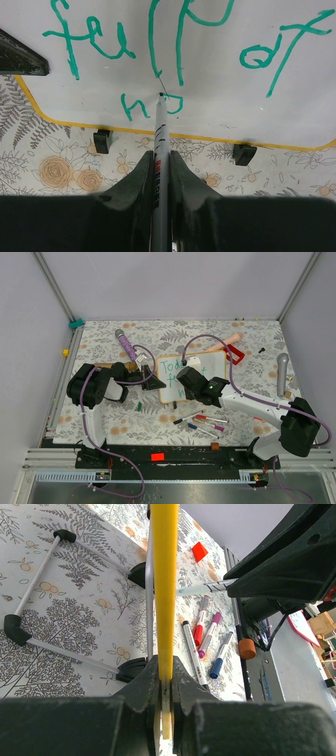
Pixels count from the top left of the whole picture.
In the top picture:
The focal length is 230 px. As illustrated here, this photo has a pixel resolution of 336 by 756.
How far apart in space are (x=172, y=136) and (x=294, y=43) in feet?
0.466

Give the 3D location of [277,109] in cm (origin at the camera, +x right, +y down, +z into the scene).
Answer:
(9.5, -1.5, 19.8)

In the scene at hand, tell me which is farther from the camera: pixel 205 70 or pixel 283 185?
pixel 283 185

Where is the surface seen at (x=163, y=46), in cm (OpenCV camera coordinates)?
(-0.3, -5.3, 15.3)

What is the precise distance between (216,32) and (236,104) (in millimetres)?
72

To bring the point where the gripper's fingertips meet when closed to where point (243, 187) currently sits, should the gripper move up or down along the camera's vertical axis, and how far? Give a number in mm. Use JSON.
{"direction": "down", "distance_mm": 53}

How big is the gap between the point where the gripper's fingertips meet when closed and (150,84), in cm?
6.3

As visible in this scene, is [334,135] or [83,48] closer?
[83,48]

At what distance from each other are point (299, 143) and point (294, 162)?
39 mm

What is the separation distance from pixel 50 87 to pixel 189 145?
0.154 meters

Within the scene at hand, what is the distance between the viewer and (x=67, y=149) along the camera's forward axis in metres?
0.261

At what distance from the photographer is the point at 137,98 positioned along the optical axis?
0.195m

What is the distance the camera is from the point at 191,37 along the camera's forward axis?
0.481ft

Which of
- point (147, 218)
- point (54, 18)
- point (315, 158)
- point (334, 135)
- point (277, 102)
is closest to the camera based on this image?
point (147, 218)

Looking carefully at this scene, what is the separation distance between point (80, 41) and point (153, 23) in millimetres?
51

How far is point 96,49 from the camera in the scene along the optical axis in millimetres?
157

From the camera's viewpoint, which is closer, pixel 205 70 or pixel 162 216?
pixel 162 216

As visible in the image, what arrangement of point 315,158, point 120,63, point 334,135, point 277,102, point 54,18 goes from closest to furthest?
1. point 54,18
2. point 120,63
3. point 277,102
4. point 334,135
5. point 315,158

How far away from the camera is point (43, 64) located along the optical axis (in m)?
0.163

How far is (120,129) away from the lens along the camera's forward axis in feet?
0.776

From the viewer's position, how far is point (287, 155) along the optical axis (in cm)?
26.6

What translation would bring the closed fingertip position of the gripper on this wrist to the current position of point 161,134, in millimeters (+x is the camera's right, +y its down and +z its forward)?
(0, -15, 3)

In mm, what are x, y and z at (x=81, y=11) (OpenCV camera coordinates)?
(-53, -70, 137)

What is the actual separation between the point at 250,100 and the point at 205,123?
4.7 cm

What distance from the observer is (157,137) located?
150mm

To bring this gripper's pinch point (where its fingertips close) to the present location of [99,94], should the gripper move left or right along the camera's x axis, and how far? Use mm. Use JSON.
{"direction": "left", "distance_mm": 55}

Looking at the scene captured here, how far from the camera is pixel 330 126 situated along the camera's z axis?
21.3cm
